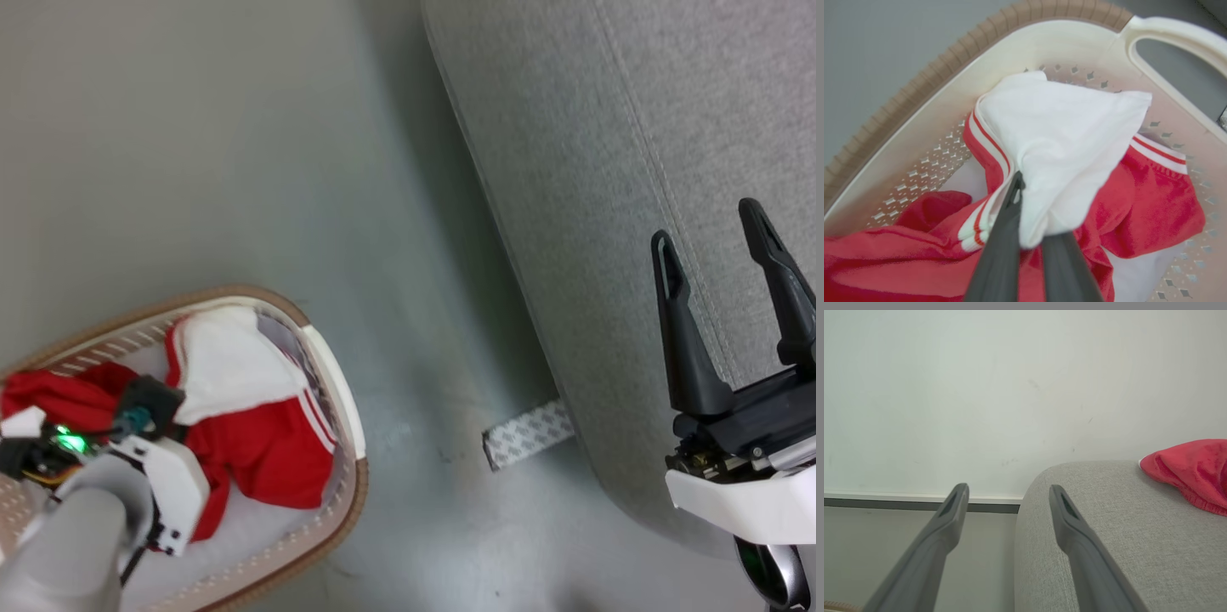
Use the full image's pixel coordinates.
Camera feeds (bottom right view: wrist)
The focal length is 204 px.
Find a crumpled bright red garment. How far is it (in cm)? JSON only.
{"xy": [1218, 478], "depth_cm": 21.0}
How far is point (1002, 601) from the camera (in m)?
0.487
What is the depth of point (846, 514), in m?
0.707
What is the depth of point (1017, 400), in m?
0.536
